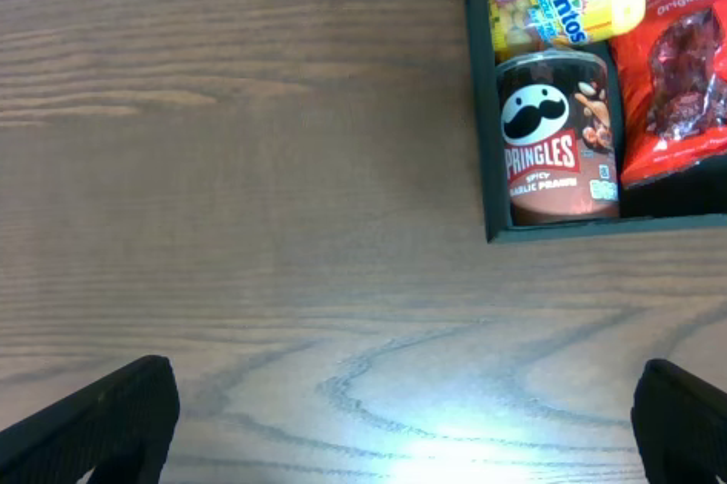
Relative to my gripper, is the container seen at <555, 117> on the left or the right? right
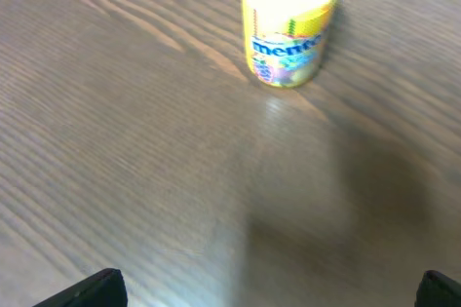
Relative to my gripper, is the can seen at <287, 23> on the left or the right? right
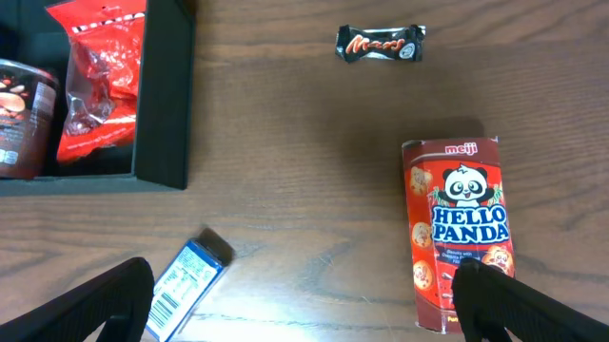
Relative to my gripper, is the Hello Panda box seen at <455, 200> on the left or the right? right
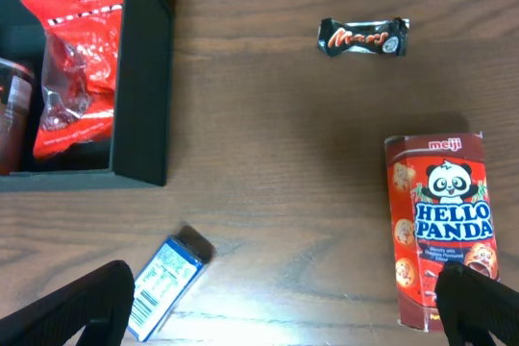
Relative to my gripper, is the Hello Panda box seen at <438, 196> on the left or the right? right
